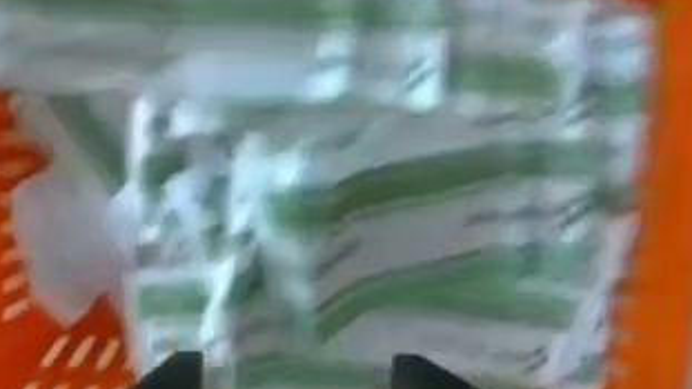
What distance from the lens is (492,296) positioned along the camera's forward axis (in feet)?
0.485

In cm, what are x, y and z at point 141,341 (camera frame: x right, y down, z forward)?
(-4.2, 3.0, 14.2)

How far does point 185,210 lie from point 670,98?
3.57 inches

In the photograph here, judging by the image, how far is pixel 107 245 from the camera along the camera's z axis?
0.516 feet

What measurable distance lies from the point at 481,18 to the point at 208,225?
0.206 ft

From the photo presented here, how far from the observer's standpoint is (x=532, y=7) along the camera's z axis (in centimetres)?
14.1

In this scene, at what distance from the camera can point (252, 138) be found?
0.437 feet

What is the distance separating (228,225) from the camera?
0.134 m

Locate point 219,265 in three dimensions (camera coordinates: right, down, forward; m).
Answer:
(-0.024, 0.013, 0.135)

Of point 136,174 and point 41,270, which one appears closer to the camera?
point 136,174

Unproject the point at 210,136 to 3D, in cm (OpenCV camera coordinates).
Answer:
(-2.5, -1.1, 13.2)

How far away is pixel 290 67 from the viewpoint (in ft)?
0.439

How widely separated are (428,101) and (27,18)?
71 millimetres

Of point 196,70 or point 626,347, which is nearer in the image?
point 196,70

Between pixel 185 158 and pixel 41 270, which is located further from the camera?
pixel 41 270

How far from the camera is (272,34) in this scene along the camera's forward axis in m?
0.133

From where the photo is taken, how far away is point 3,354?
156 mm

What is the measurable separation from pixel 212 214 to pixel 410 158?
3.9 cm

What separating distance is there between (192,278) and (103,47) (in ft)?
0.150

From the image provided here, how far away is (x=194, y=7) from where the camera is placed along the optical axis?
12.8 centimetres

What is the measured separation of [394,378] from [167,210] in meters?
0.056
